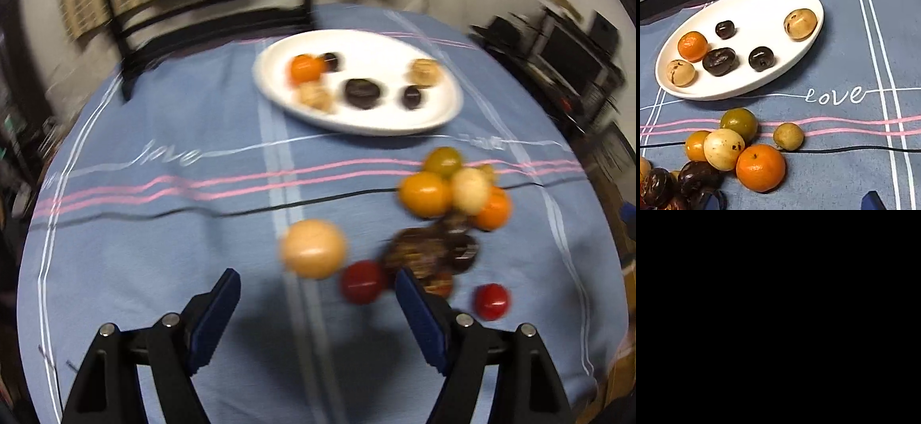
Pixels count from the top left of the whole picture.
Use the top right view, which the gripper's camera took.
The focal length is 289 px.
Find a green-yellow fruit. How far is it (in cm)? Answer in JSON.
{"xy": [739, 123], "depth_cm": 28.6}
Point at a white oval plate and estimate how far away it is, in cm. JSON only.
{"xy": [777, 0], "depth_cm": 43.7}
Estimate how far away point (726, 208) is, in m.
0.263
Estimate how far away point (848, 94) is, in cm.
30.4
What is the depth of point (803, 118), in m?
0.300
